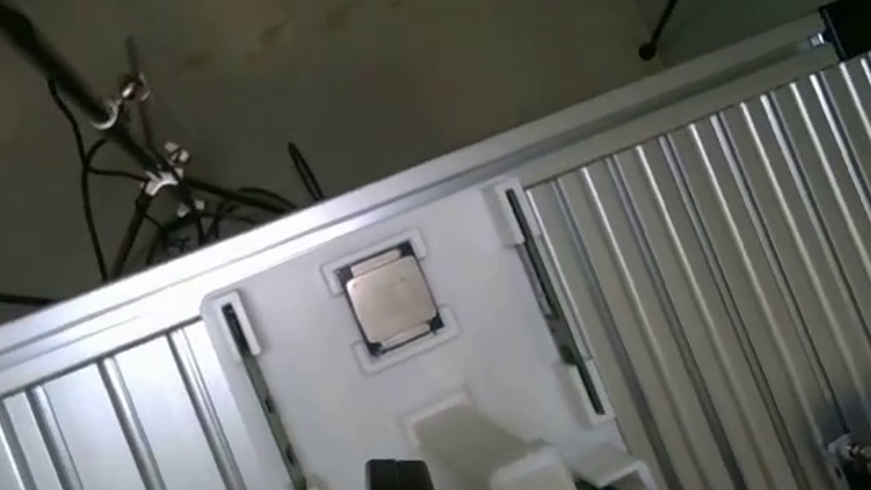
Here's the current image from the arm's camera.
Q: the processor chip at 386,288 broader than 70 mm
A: no
